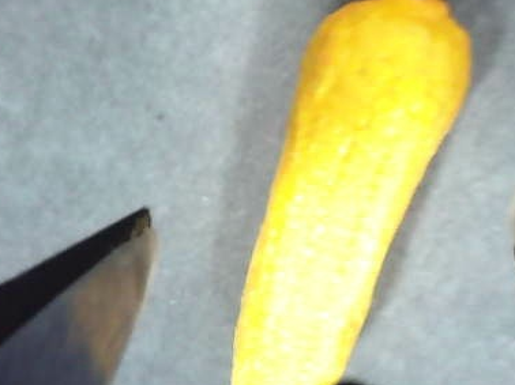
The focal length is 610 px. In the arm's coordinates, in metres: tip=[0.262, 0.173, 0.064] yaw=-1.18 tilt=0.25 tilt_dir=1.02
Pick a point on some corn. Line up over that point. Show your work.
Corn: pixel (387, 61)
Spot straight below the gripper: (349, 198)
Error right in the image ≈ 0.008 m
Error up in the image ≈ 0.035 m
Image right, in the arm's axes = (cos(yaw), sin(yaw)) = (cos(-1.18), sin(-1.18)) = (0.381, -0.925)
Image up, in the arm's axes = (-sin(yaw), cos(yaw)) = (0.925, 0.381)
Move = error right * image right + error up * image up = 0.008 * (0.381, -0.925) + 0.035 * (0.925, 0.381) = (0.035, 0.006) m
Target = tip + move = (0.262, 0.173) + (0.035, 0.006) = (0.297, 0.179) m
Distance to move = sqrt(0.035^2 + 0.006^2) = 0.036 m
Lined up to begin with (within 0.02 m)? 0.036 >= 0.02, so no
